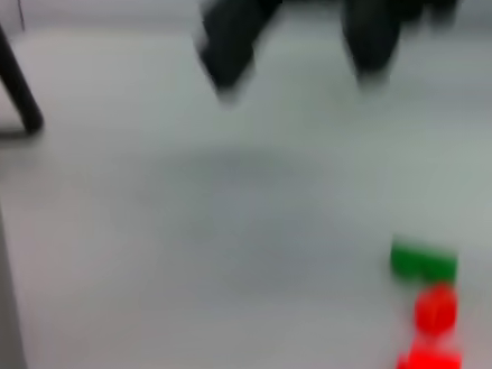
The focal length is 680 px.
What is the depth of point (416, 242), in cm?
36.0
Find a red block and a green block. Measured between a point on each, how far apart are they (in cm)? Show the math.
Red block: at (435, 307), depth ≈ 29.2 cm
Green block: at (412, 263), depth ≈ 32.8 cm
Offset in the image plane ≈ 1.2 cm
Depth offset = 32.8 - 29.2 = 3.6 cm
Straight-line distance = sqrt(offset in the image plane^2 + depth offset^2) = sqrt(1.2^2 + 3.6^2) = 3.8 cm
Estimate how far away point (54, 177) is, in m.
0.434
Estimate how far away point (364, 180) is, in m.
0.424
